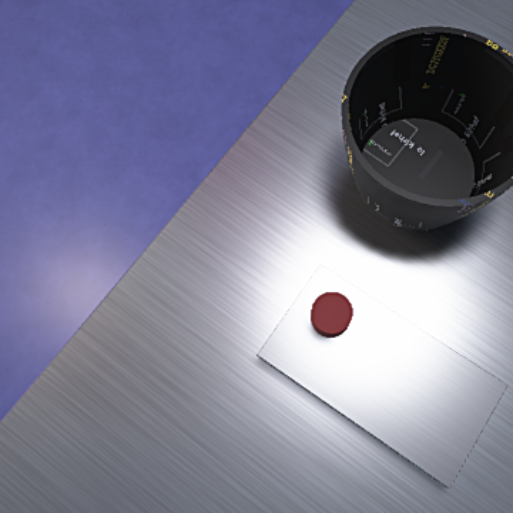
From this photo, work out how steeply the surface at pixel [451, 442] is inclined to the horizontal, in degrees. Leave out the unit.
0
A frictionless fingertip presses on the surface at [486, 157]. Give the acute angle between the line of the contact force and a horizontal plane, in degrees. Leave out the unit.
12
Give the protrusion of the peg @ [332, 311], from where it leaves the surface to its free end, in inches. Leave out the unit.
0.7
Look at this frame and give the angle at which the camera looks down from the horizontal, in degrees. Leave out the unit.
73
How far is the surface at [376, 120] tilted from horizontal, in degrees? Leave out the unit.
77
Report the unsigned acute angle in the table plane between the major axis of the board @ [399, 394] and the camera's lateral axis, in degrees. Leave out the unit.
36
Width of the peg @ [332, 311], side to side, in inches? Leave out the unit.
1.0
